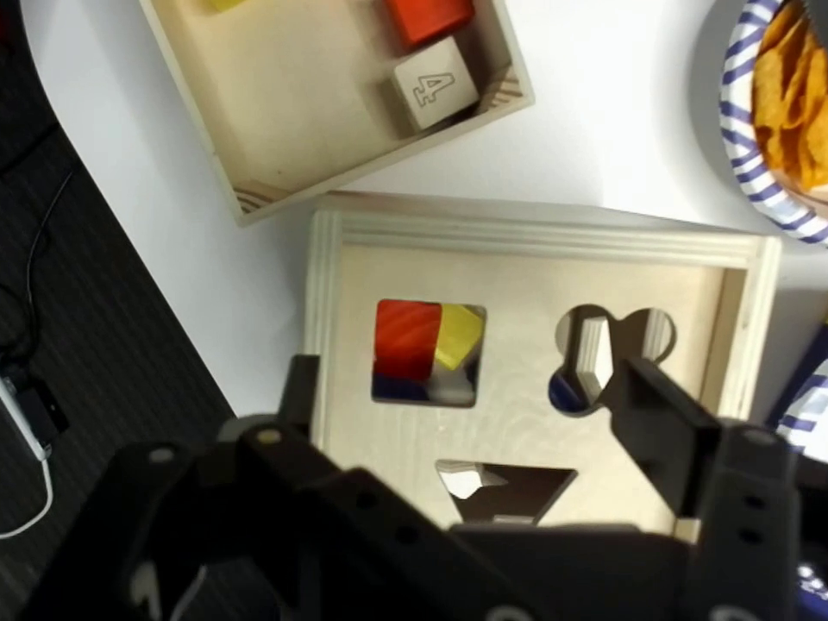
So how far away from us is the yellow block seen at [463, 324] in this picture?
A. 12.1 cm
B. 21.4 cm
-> B. 21.4 cm
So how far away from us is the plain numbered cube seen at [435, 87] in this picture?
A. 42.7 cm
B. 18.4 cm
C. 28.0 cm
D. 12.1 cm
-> C. 28.0 cm
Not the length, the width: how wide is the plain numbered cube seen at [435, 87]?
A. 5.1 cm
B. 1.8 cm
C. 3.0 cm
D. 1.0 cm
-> C. 3.0 cm
